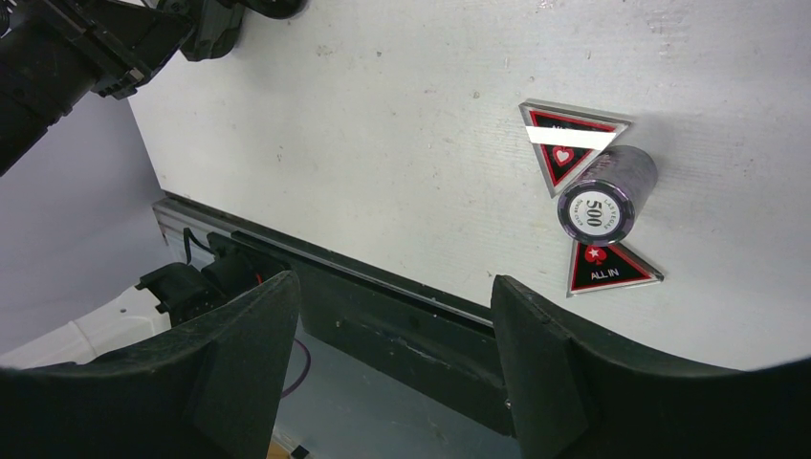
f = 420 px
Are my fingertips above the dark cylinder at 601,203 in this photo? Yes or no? no
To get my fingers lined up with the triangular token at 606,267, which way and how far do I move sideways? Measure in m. right by 0.15 m
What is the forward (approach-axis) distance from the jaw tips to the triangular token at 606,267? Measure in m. approx. 0.09 m
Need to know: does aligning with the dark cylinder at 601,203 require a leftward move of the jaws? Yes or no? no
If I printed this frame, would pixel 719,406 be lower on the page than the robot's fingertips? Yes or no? yes
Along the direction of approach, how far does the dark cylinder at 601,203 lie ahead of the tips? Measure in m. approx. 0.07 m
